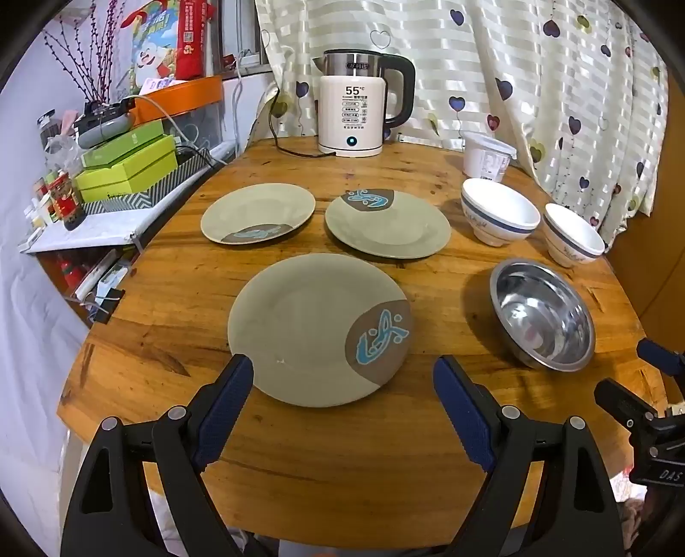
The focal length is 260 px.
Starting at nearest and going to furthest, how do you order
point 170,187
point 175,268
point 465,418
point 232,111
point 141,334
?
1. point 465,418
2. point 141,334
3. point 175,268
4. point 170,187
5. point 232,111

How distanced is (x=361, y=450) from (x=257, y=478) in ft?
0.24

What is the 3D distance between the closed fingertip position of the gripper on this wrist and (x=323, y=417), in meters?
0.07

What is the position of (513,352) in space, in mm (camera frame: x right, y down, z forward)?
(143, 54, 179)

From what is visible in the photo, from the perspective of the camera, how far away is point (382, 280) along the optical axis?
239 mm

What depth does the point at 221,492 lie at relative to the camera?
0.12 meters

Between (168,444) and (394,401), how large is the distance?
156mm

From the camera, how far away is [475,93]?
1.655 feet

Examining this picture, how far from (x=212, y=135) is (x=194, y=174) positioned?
21.4 cm

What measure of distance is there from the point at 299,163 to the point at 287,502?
0.53 m

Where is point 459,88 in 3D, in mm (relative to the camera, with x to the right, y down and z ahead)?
(321, -536, 506)

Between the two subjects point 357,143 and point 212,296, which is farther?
point 357,143

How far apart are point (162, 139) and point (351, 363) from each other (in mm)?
562

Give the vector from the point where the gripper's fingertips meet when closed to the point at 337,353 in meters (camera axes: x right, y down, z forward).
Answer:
(-0.002, 0.016, 0.068)

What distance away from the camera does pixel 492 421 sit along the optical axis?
6.3 cm

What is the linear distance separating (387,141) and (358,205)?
407 mm

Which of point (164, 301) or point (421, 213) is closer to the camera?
point (164, 301)

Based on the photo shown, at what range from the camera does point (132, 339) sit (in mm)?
200

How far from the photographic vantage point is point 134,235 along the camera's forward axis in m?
0.34

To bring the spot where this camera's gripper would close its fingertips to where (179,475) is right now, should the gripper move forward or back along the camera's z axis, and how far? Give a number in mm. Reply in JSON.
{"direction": "back", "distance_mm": 87}

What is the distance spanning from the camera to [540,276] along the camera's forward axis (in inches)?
8.69

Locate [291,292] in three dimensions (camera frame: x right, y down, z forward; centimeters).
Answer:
(-4.4, 0.5, 23.6)

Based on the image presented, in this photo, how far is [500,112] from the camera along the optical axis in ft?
1.67

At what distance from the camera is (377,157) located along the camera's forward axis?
1.678 feet

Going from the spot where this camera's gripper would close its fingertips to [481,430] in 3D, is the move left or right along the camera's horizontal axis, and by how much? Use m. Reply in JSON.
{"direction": "right", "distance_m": 0.043}

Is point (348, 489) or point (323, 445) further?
point (323, 445)

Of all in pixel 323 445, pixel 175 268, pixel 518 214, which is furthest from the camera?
pixel 518 214
